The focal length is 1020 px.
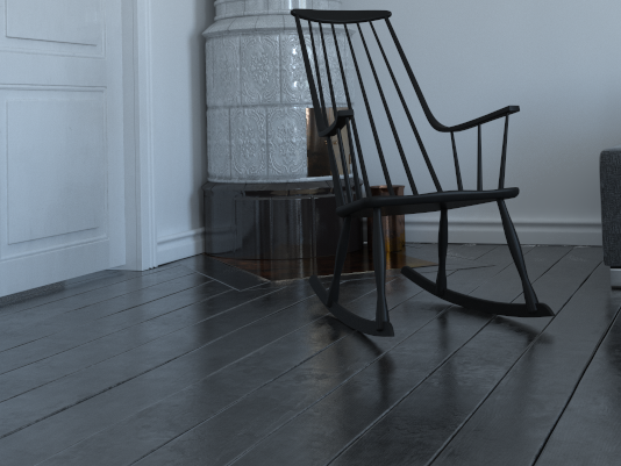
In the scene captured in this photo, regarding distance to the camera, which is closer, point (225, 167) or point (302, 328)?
point (302, 328)

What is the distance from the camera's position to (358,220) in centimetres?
480

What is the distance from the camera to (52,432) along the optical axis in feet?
7.17

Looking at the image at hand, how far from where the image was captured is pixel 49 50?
12.7 ft

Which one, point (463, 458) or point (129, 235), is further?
point (129, 235)

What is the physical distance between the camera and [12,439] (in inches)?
84.7

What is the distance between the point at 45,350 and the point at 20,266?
0.93m

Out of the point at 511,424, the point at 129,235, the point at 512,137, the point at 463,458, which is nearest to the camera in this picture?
the point at 463,458

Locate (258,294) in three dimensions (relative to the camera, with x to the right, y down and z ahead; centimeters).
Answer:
(-18, 21, 372)

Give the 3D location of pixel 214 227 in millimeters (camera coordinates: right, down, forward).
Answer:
(-435, -31, 4730)

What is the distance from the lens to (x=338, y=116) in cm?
290

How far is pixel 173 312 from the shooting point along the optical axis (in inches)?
136

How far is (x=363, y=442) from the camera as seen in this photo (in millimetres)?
2046

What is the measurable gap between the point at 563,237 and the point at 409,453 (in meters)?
2.97

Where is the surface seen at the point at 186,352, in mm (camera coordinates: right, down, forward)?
(-331, 314, 2857)

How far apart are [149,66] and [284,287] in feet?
3.95

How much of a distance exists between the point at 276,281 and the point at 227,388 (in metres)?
1.53

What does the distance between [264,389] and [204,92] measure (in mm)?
2681

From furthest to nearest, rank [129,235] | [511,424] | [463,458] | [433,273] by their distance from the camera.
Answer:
[129,235] → [433,273] → [511,424] → [463,458]

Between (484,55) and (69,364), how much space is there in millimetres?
2762

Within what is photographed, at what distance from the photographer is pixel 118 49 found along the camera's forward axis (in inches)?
169

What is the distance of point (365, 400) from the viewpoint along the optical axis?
7.65 feet

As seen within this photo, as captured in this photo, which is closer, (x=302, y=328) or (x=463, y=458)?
(x=463, y=458)
